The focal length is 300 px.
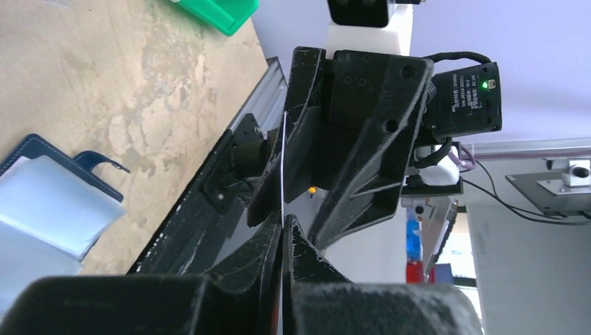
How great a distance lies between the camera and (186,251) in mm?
411

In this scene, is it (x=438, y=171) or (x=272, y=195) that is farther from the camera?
(x=438, y=171)

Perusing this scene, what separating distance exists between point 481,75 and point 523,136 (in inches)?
23.32

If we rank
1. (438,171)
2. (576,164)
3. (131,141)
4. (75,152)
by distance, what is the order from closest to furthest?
1. (75,152)
2. (131,141)
3. (438,171)
4. (576,164)

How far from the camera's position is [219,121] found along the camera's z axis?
498mm

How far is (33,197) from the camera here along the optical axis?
24.0cm

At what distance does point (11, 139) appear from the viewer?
0.242m

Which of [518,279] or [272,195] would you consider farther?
[518,279]

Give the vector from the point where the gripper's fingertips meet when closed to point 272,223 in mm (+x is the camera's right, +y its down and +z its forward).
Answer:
(-3, -2, -24)

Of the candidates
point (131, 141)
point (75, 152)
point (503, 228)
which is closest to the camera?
point (75, 152)

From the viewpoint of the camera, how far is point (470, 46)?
0.563 meters

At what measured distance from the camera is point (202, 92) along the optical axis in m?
0.462

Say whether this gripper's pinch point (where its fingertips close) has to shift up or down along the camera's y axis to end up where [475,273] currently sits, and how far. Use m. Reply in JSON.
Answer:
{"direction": "down", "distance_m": 0.955}

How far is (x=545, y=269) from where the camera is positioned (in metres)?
2.656

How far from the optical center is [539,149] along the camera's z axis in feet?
2.220

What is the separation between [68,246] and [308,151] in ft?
0.783

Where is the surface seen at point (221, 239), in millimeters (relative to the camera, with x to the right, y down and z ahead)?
(-126, 112, 481)

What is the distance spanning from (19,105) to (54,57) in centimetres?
5.6

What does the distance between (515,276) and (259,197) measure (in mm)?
3355

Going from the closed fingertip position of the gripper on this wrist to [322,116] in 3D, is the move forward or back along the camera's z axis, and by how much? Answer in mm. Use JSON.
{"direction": "forward", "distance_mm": 63}

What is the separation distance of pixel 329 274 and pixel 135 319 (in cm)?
5.6

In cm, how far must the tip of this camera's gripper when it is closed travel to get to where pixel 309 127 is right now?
7.3

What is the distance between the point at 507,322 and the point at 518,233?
0.819m

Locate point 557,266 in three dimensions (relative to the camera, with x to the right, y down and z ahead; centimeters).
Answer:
(229.7, 85.9, 264.7)

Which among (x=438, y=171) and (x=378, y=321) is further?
(x=438, y=171)

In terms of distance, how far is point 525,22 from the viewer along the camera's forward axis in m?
0.513

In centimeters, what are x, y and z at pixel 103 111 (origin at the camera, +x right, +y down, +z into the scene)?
(-20.9, -6.2, 31.4)
